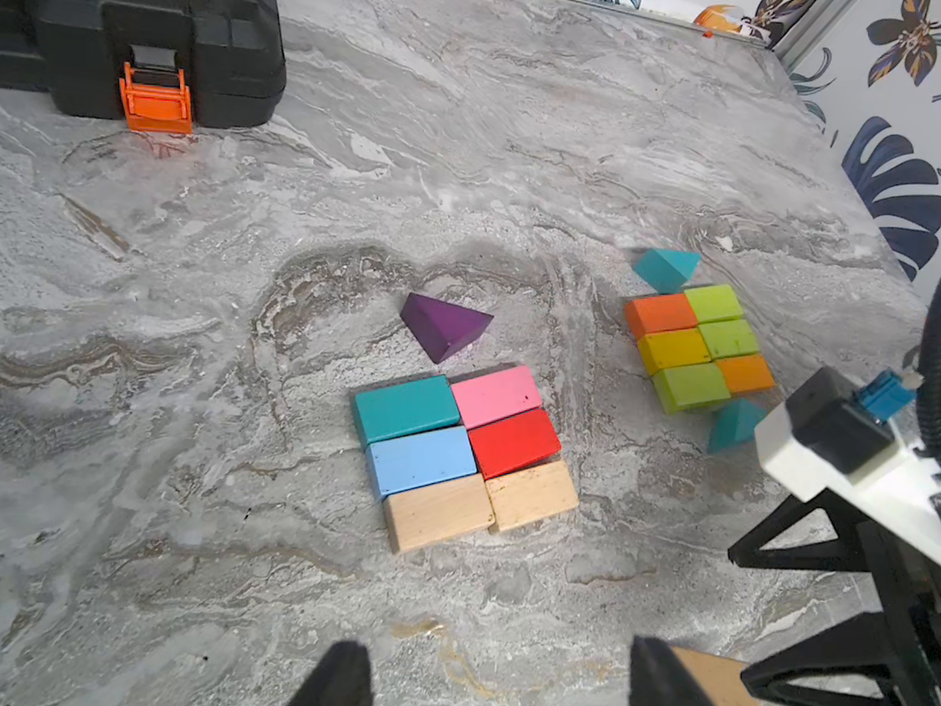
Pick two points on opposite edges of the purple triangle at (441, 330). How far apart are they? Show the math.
Physical size ≈ 3.9 cm
Opposite edges: (433, 362), (450, 303)
Size in pixels = √((450 − 433)² + (362 − 303)²) = 61 px
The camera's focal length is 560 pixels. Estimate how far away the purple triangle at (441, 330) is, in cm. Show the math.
Distance from the camera = focal length × physical size ÷ size in pixels = 560 × 3.9 ÷ 61 = 35.8 cm
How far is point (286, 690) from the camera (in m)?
0.268
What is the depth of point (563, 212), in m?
0.484
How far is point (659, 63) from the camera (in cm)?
65.6
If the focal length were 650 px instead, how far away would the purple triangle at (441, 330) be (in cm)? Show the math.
Distance from the camera = focal length × physical size ÷ size in pixels = 650 × 3.9 ÷ 61 = 41.6 cm
